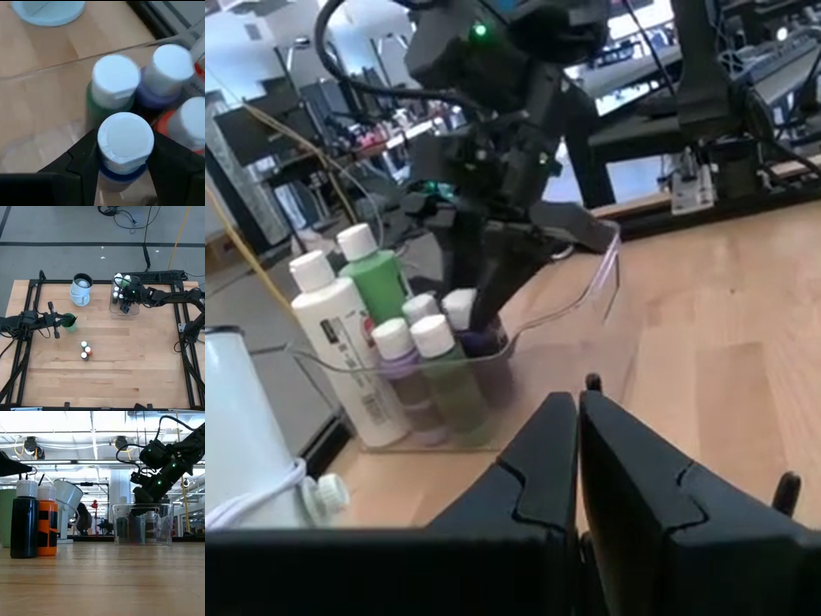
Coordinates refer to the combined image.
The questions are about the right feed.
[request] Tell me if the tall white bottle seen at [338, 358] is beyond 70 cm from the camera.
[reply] no
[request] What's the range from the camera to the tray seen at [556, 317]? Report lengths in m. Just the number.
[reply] 0.581
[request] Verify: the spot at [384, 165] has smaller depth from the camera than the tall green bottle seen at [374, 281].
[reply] no
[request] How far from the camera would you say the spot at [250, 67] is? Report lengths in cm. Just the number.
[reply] 493.6
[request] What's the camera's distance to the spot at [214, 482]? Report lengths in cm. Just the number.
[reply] 19.6
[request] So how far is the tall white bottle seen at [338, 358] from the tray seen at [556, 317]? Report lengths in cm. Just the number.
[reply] 24.0
